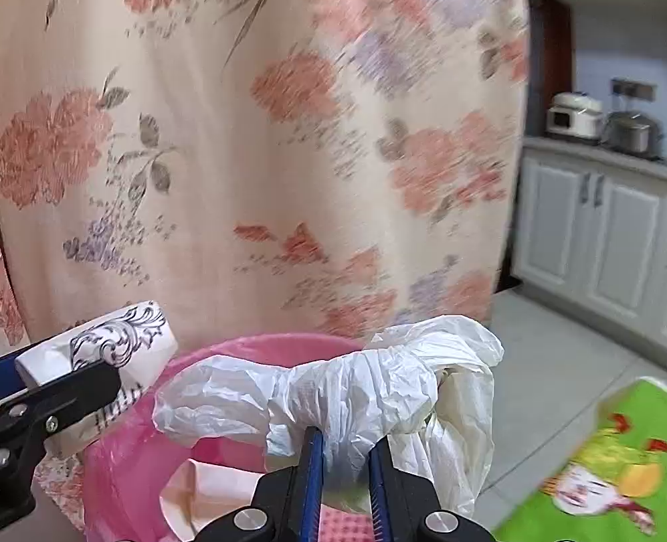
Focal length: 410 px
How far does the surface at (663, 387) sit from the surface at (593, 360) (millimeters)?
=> 1289 millimeters
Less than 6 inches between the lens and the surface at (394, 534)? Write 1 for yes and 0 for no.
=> 1
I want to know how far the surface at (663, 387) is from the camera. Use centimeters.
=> The surface at (663, 387) sits about 33.3 centimeters away.
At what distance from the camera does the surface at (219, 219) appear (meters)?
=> It's about 0.392 meters away.
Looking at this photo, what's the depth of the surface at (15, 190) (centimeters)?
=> 26.0 centimeters or so.
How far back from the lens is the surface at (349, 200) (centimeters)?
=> Roughly 40.0 centimeters.
